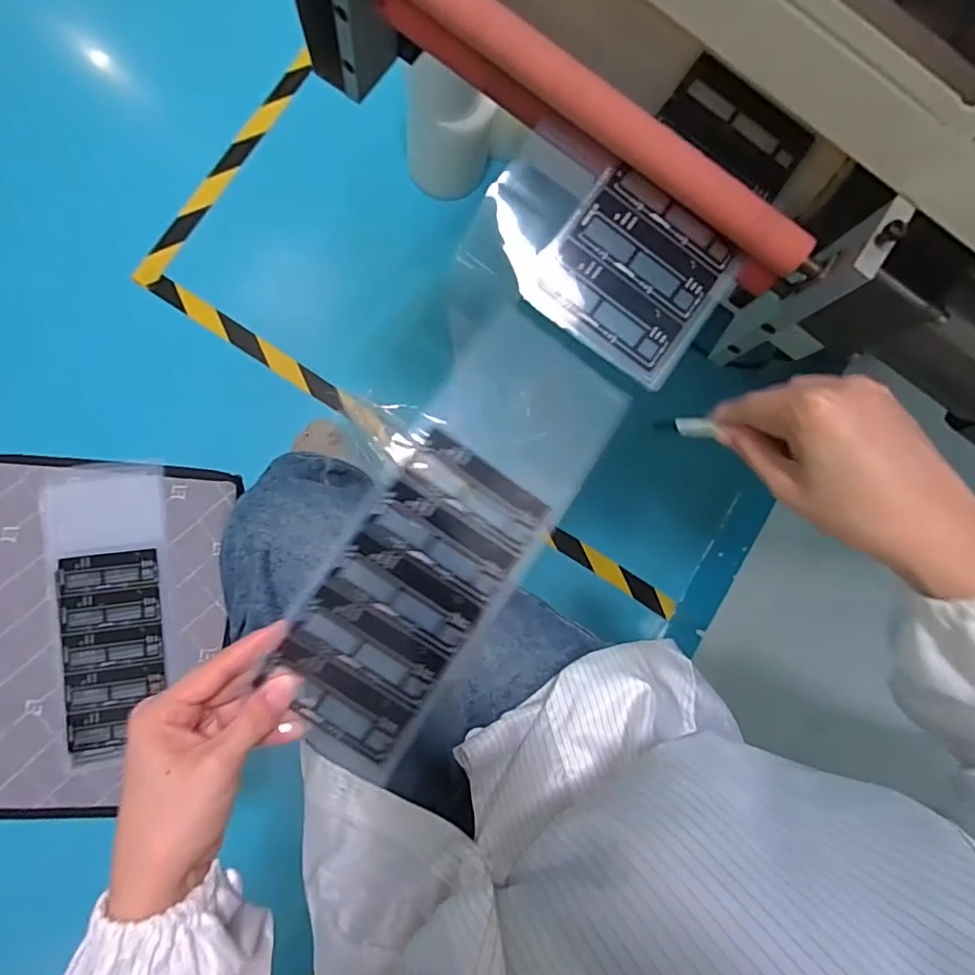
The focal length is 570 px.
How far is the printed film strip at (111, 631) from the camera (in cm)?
54.7
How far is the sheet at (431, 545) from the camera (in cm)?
33.3
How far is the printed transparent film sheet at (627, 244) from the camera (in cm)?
34.4
